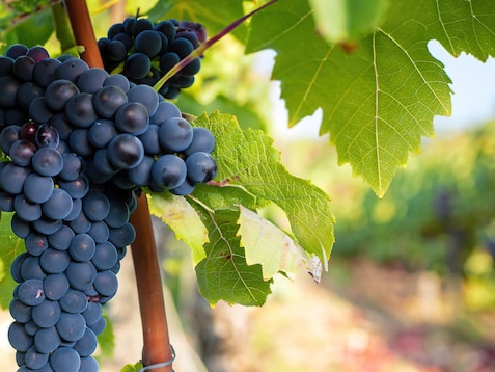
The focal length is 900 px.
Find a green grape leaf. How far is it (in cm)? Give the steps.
Position in the image: (266, 183)
Endpoints: (195, 120), (332, 242)
Apparent span = sqrt((332 - 195)**2 + (242 - 120)**2) = 183 px
True span ~ 9.0 cm
Depth = focal length * true span / apparent span = 900 * 9.0 / 183 = 44.3 cm
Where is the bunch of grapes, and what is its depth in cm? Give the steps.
Position in the image: (153, 51)
Endpoints: (99, 47), (199, 59)
Apparent span = sqrt((199 - 99)**2 + (59 - 47)**2) = 101 px
True span ~ 5.5 cm
Depth = focal length * true span / apparent span = 900 * 5.5 / 101 = 49.0 cm
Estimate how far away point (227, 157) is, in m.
0.44
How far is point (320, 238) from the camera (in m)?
0.45
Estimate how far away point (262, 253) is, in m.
0.43
